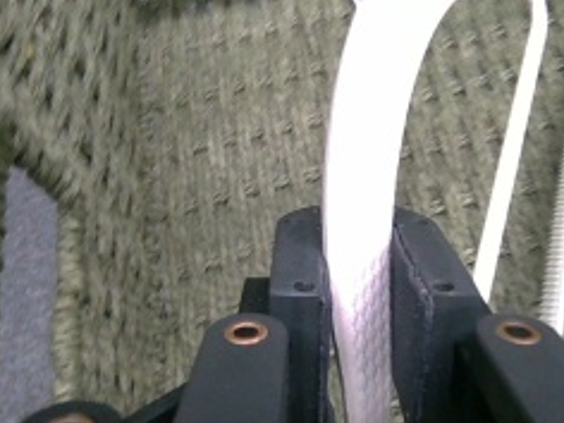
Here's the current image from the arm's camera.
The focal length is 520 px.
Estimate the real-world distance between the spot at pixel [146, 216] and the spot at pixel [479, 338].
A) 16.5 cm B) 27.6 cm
A
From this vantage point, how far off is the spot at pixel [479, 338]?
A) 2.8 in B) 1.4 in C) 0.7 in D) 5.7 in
A
